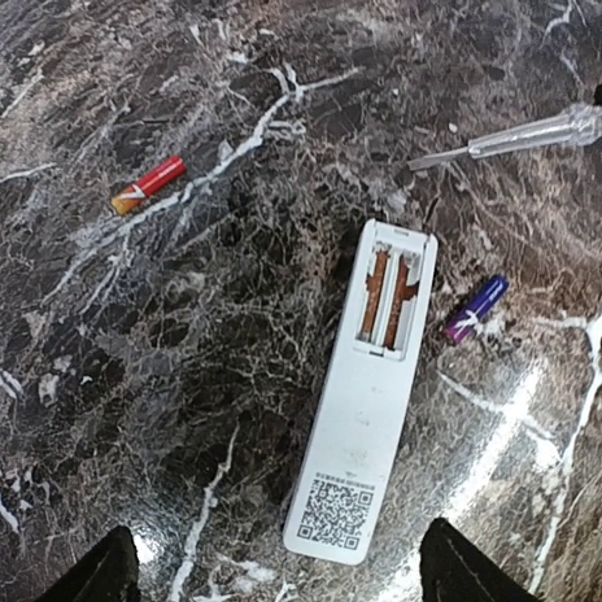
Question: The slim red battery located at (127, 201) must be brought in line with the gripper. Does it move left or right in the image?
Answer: Right.

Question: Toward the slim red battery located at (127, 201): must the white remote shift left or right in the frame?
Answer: Left.

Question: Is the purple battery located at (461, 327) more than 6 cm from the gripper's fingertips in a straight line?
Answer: Yes.

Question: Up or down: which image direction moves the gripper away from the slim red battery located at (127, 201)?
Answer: Down.

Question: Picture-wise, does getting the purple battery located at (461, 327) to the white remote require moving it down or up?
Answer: Down.

